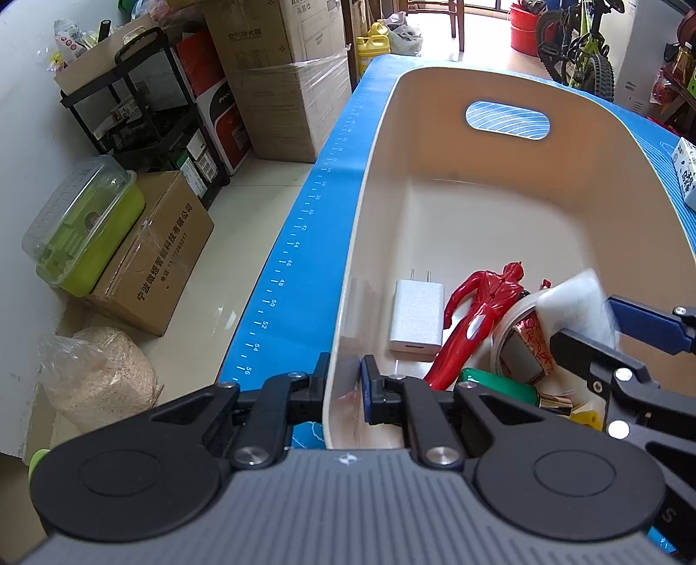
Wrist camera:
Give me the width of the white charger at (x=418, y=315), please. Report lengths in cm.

3.4 cm

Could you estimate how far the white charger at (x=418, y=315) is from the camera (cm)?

21.2 cm

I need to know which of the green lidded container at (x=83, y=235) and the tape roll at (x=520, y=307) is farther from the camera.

the green lidded container

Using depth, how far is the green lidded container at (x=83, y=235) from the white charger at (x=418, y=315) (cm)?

76.2 cm

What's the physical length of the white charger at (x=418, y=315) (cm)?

5.5 cm

